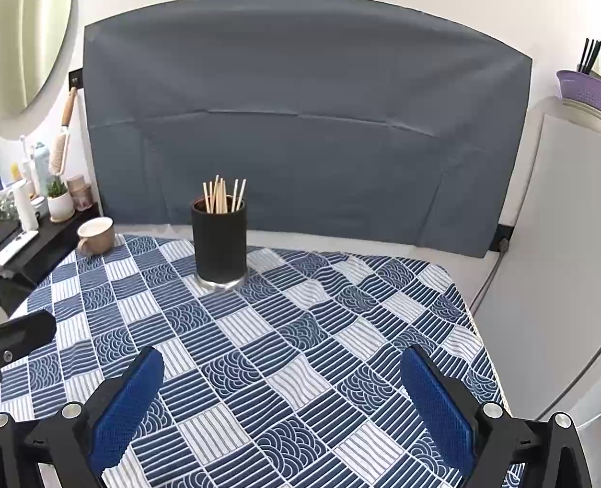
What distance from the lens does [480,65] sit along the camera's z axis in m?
0.518

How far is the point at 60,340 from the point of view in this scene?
0.379 meters

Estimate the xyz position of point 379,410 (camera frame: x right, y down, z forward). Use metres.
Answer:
(0.118, 0.235, 0.365)

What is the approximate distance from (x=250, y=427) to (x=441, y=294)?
1.598ft

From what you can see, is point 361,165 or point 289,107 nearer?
point 289,107

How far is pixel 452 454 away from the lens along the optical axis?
63mm

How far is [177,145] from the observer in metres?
0.655

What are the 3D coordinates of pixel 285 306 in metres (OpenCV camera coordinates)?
(-0.028, 0.117, 0.543)

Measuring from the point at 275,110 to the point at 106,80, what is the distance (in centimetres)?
46.5

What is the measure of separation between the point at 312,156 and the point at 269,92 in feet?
0.584

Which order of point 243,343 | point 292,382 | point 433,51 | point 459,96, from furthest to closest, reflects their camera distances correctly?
point 459,96 → point 433,51 → point 243,343 → point 292,382

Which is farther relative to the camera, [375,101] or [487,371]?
[375,101]

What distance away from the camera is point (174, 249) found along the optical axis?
67.3 centimetres

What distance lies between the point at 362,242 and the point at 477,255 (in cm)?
37.2

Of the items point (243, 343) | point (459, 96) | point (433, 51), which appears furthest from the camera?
point (459, 96)

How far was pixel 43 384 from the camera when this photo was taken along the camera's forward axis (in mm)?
294

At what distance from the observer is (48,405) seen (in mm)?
267

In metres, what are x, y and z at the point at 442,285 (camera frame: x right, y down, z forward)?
(0.336, 0.092, 0.633)

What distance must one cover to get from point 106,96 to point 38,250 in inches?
17.07

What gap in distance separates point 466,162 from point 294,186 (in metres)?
0.447

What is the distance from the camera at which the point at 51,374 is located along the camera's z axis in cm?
31.6

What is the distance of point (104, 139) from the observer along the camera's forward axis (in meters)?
0.639

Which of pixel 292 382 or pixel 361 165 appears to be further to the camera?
pixel 361 165
